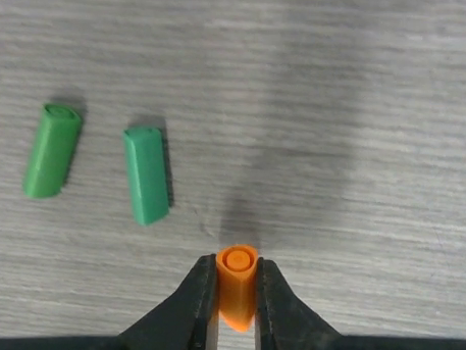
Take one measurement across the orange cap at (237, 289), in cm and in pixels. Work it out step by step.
Actual size ~ 2.8 cm
Edges: (237, 245), (237, 331)
Apparent size = 331 - 245 = 86 px
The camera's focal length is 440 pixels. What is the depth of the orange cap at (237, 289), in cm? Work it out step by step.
Depth = focal length * actual size / apparent size = 440 * 2.8 / 86 = 14.3 cm
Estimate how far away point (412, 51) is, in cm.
12.3
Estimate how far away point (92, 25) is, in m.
0.129
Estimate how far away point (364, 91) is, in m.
0.130
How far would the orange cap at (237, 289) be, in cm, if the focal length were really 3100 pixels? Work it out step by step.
Depth = focal length * actual size / apparent size = 3100 * 2.8 / 86 = 100.9 cm
